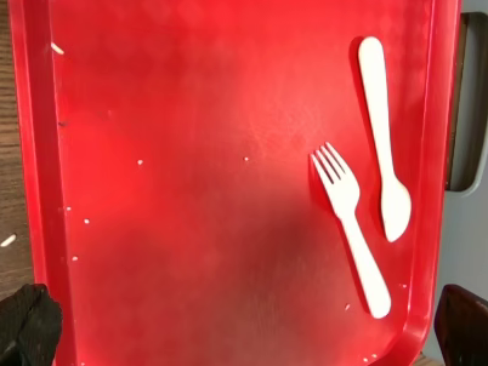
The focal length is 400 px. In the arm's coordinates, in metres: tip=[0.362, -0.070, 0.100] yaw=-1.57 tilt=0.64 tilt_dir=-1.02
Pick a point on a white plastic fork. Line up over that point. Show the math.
White plastic fork: pixel (352, 232)
Where the gripper would land: (119, 207)
Gap right in the image ≈ 0.162 m
Gap up in the image ≈ -0.038 m
Image right, in the arm's axes = (cos(yaw), sin(yaw)) = (cos(-1.57), sin(-1.57)) = (0.001, -1.000)
Image up, in the arm's axes = (-sin(yaw), cos(yaw)) = (1.000, 0.001)
Move = gap right · image right + gap up · image up = 0.162 · (0.001, -1.000) + (-0.038) · (1.000, 0.001) = (-0.038, -0.162) m
Target = tip + move = (0.362, -0.070) + (-0.038, -0.162) = (0.324, -0.232) m
Length of the move = √((-0.038)² + (-0.162)²) = 0.166 m
Lined up to begin with (within 0.02 m)? 0.166 ≥ 0.02, so no
